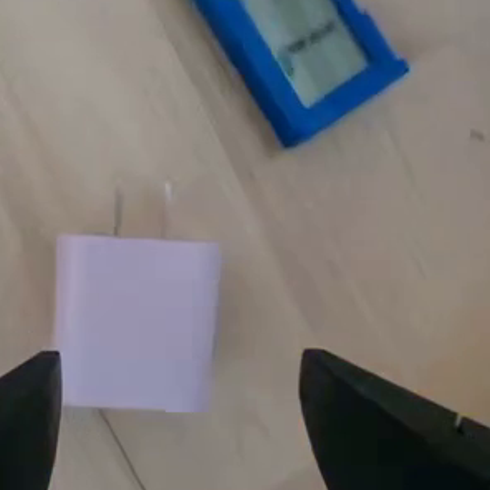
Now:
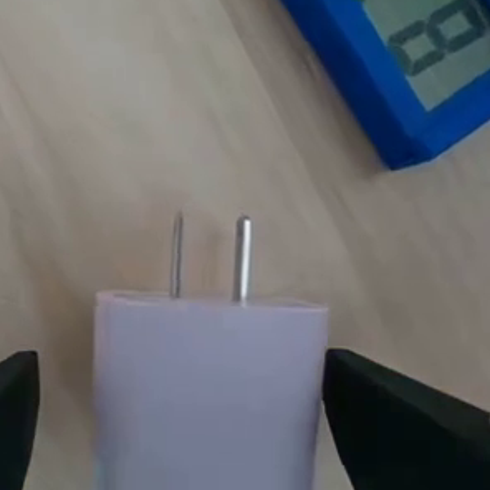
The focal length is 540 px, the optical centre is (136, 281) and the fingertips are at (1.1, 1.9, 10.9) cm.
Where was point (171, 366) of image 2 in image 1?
[106, 283]
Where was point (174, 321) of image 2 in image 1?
[113, 253]
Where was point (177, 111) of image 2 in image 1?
[127, 104]
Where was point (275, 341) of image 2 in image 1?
[179, 265]
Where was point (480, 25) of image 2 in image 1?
[346, 42]
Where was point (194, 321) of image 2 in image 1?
[127, 253]
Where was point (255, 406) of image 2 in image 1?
[165, 311]
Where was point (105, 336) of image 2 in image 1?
[63, 264]
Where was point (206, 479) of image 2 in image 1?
[130, 362]
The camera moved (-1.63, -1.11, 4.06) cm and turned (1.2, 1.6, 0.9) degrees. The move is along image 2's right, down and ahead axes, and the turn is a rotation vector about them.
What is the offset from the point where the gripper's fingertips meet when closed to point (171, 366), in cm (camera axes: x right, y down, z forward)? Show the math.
In image 1: (106, 283)
Lens distortion: small
With the camera's turn undone = (106, 283) rotated by (-1.2, -1.6, -0.9) degrees = (91, 295)
Disparity in x = 91 - 171 = -80 px
Pixels from centre = 91 - 136 = -45 px
Depth = (focal length * move right - pixels from centre * move ahead) / disparity = (540 * (-1.63) - (-45) * 4.06) / (-80) = (-880.2 - (-182.7)) / (-80) = -697.5 / (-80) = 8.7 cm
Right of the camera = (x - centre x) * depth / focal length = (171 - 136) * 8.7 / 540 = 0.6 cm
Down from the camera = (y - centre y) * depth / focal length = (366 - 281) * 8.7 / 540 = 1.4 cm
Offset = (right, down, depth) - fingertips = (0.6, 1.4, 8.7) - (1.1, 1.9, 10.9) = (-0.5, -0.5, -2.2) cm
Would the fingertips close on that exact spot? maybe
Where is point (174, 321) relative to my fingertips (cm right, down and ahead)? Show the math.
In image 1: (113, 253)
Lens distortion: small
With the camera's turn undone = (113, 253) rotated by (-1.2, -1.6, -0.9) degrees = (98, 265)
Disparity in x = 98 - 174 = -76 px
Pixels from centre = 98 - 136 = -38 px
Depth = (focal length * move right - pixels from centre * move ahead) / disparity = (540 * (-1.63) - (-38) * 4.06) / (-76) = (-880.2 - (-154.28)) / (-76) = -725.92 / (-76) = 9.6 cm
Right of the camera = (x - centre x) * depth / focal length = (174 - 136) * 9.6 / 540 = 0.7 cm
Down from the camera = (y - centre y) * depth / focal length = (321 - 281) * 9.6 / 540 = 0.7 cm
Offset = (right, down, depth) - fingertips = (0.7, 0.7, 9.6) - (1.1, 1.9, 10.9) = (-0.4, -1.2, -1.3) cm
Would the fingertips close on that exact spot? maybe
